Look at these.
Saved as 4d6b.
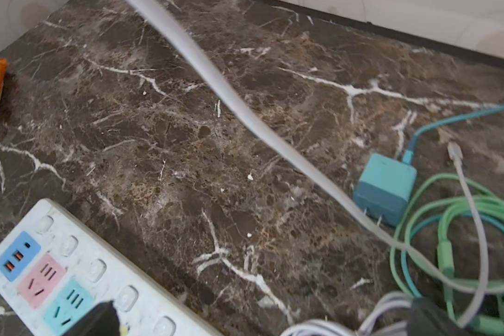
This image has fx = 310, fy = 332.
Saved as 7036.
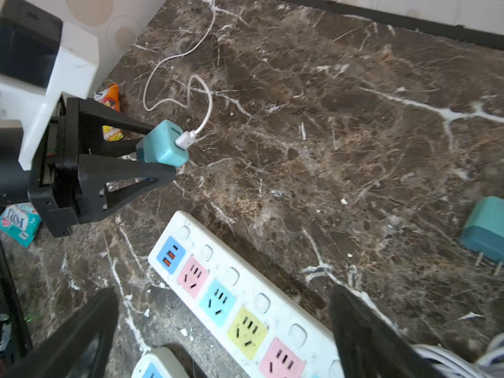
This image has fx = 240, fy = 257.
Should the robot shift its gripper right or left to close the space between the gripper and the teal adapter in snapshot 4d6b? right
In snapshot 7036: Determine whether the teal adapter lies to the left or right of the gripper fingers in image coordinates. left
